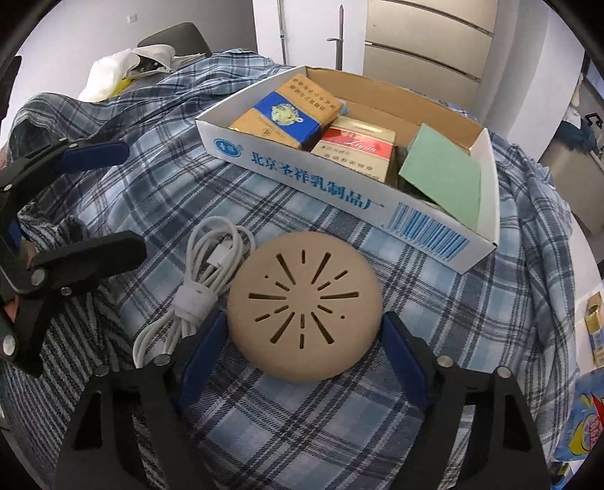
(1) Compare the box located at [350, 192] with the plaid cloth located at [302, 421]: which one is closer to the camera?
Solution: plaid cloth
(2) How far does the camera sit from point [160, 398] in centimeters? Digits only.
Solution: 5.0
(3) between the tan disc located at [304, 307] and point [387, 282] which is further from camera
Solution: point [387, 282]
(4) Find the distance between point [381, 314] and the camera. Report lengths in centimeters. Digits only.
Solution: 10.9
